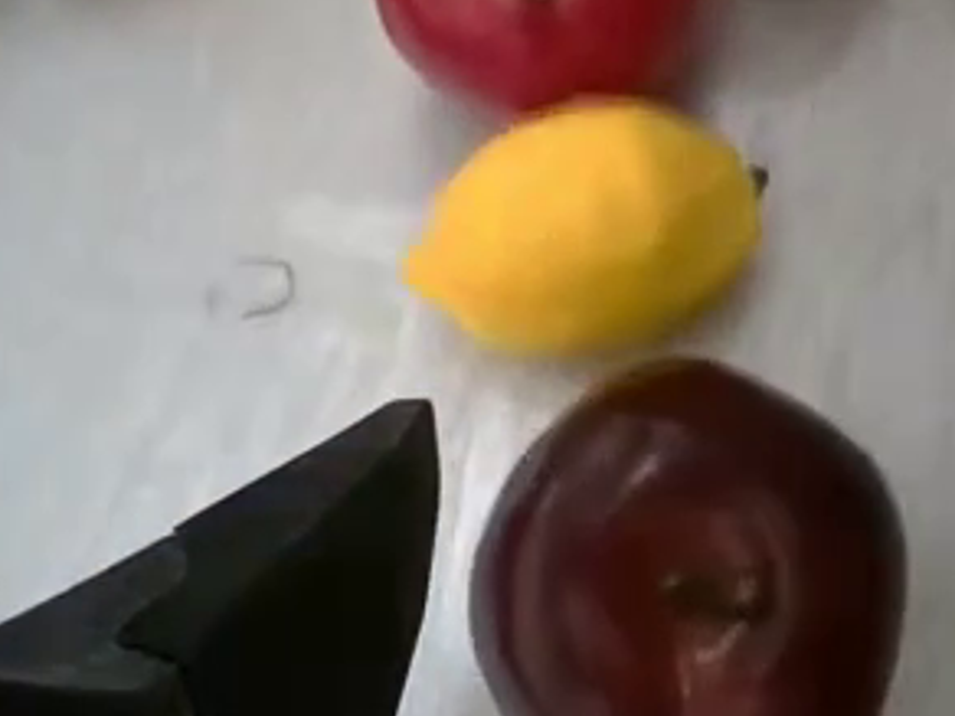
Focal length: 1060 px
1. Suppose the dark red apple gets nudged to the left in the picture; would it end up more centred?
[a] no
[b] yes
[b]
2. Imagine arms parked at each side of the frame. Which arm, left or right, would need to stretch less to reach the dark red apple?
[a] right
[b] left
[a]
